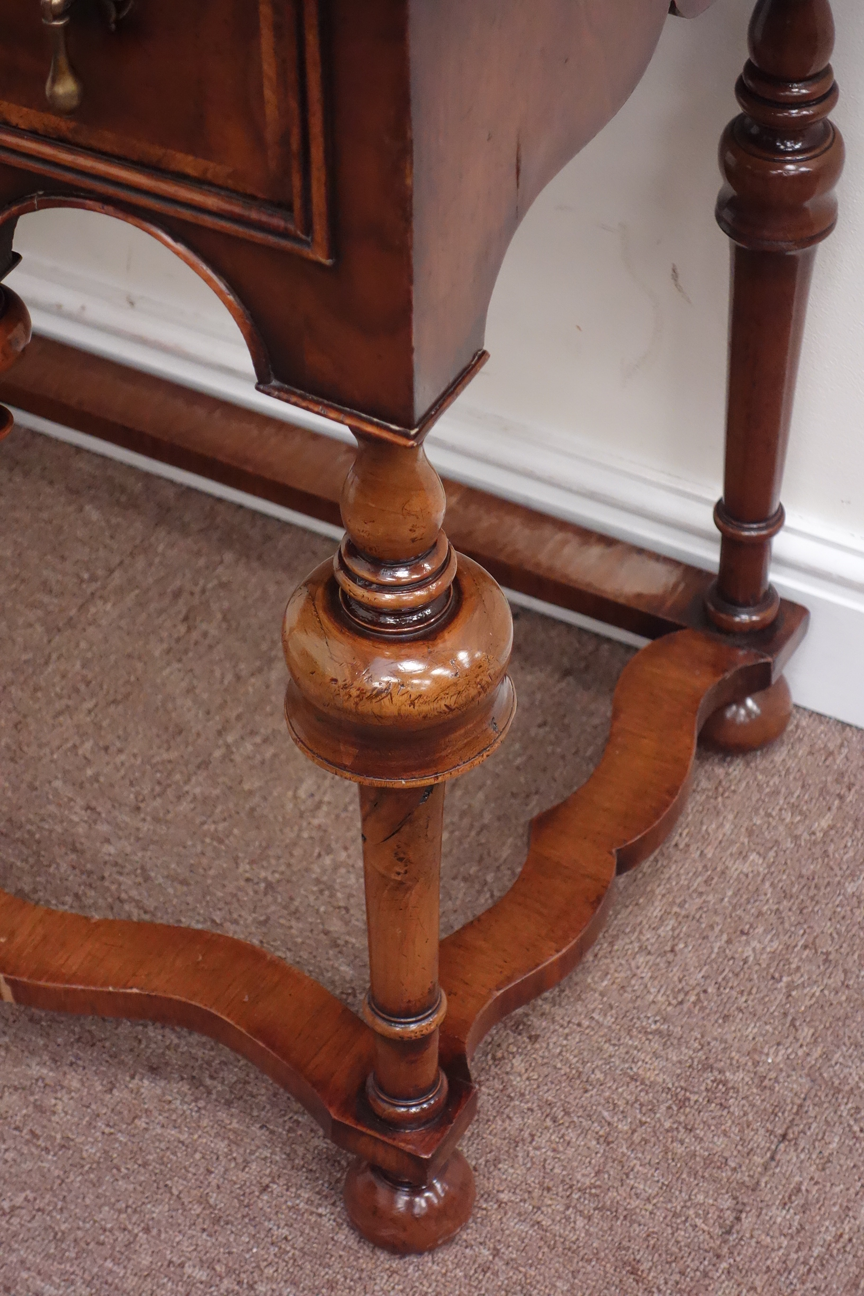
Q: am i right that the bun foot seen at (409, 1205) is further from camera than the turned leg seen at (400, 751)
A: yes
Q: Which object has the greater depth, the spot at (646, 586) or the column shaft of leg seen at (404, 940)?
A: spot at (646, 586)
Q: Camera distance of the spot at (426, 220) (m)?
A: 1.02
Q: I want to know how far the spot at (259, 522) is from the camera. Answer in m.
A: 1.98
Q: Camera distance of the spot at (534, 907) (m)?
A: 1.52
